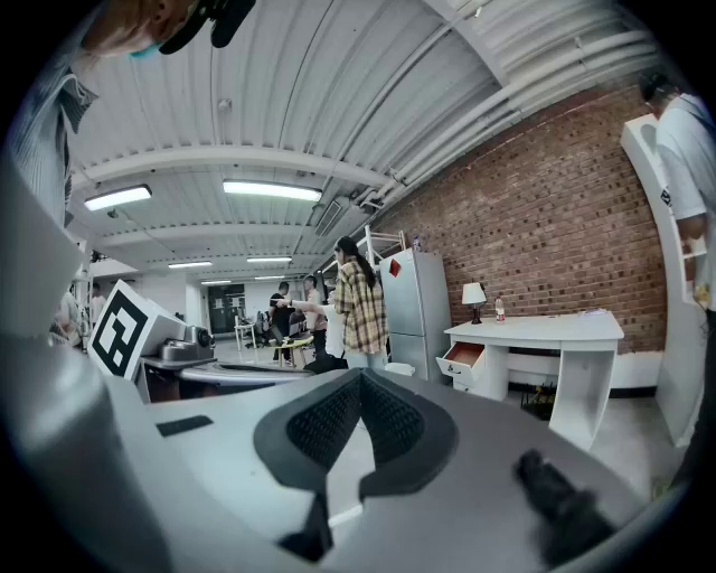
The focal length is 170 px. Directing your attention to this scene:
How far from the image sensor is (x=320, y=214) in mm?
3131

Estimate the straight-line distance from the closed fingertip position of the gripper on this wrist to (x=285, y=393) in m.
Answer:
0.049

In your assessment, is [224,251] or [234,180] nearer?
[234,180]

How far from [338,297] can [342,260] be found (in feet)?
1.049

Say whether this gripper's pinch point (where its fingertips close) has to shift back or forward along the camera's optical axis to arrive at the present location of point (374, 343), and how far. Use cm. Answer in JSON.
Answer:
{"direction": "forward", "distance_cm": 110.0}

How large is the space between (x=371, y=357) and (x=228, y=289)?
5129 mm

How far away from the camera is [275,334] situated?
1621 millimetres

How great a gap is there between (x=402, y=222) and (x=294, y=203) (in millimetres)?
1872

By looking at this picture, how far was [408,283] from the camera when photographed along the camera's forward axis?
62.88 inches

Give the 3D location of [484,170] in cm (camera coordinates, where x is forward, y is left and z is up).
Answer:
(128.2, -124.6, 116.4)

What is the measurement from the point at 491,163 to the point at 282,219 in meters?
3.510

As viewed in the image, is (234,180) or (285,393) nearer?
(285,393)

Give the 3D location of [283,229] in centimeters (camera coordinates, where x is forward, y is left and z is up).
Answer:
(335.5, 171.9, 119.5)

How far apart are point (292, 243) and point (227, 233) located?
5.535ft

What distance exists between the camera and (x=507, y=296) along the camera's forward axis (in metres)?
1.284

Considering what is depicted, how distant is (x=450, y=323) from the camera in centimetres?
175.0

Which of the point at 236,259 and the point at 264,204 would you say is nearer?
the point at 264,204

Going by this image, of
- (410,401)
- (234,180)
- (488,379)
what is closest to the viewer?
(410,401)

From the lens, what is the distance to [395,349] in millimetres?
1816

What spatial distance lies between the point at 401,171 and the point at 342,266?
4.737ft

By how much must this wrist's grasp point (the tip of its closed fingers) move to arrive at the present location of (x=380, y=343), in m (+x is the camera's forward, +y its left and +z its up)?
(1.170, -0.152, -0.406)

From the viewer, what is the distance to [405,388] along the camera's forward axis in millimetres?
78

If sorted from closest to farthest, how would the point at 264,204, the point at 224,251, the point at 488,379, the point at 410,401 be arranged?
1. the point at 410,401
2. the point at 488,379
3. the point at 264,204
4. the point at 224,251

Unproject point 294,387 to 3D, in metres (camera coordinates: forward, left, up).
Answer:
(0.074, 0.034, -0.052)

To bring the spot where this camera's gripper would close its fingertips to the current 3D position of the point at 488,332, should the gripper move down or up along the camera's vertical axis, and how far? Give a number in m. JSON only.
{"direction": "down", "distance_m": 0.284}

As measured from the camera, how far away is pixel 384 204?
239.4 cm

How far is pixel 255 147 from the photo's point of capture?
1.358 meters
